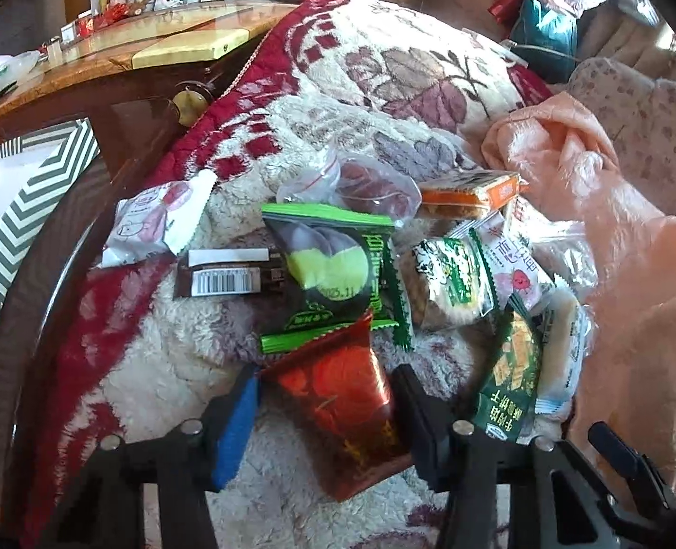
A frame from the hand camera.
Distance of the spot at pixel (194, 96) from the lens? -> 38.7 cm
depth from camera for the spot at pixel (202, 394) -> 11.1 cm
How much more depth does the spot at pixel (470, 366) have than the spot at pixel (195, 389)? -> 2.3 cm
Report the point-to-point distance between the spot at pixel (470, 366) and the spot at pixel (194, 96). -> 53.7 cm
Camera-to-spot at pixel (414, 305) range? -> 13.6 cm
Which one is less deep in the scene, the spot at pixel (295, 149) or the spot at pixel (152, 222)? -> the spot at pixel (152, 222)
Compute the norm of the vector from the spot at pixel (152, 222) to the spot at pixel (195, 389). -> 8.8 cm
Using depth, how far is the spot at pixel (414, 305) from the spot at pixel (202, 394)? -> 10.7 cm
